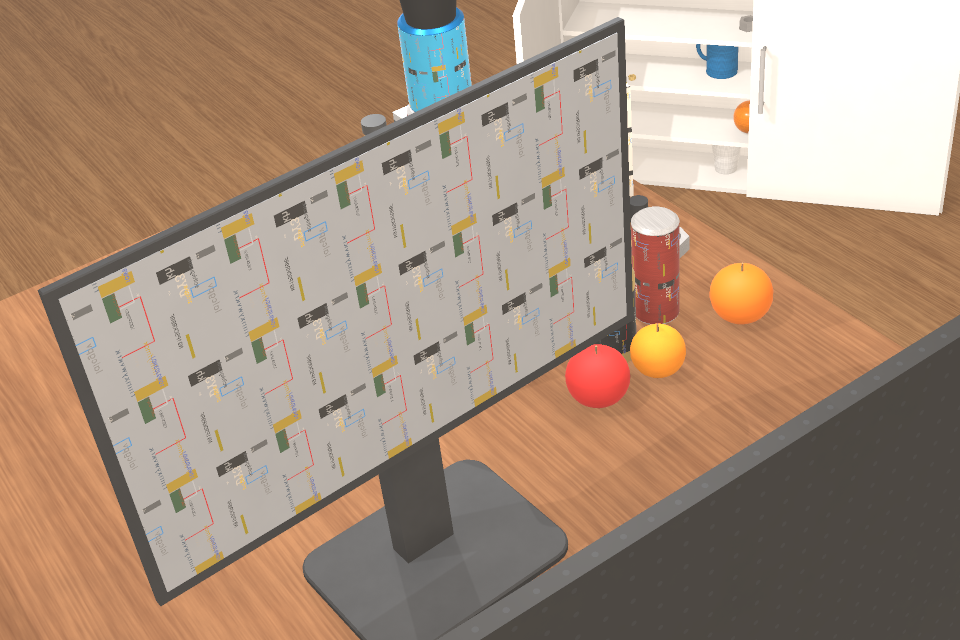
The can near column 434, row 61 is farther from the camera than the monitor near column 365, row 343 by thirty-eight centimetres.
When the spot at column 397, row 638 and the spot at column 583, row 400 are compared by distance to the camera, the closer is the spot at column 397, row 638.
The photo places the spot at column 912, row 279 at a depth of two hundred ninety-four centimetres.
From the viewpoint, the spot at column 662, row 251 is farther than the spot at column 41, row 632 by approximately nineteen centimetres.
The spot at column 734, row 293 sits one hundred forty-nine centimetres from the camera.
From where the picture was taken, the spot at column 568, row 545 is about one hundred thirty centimetres away.
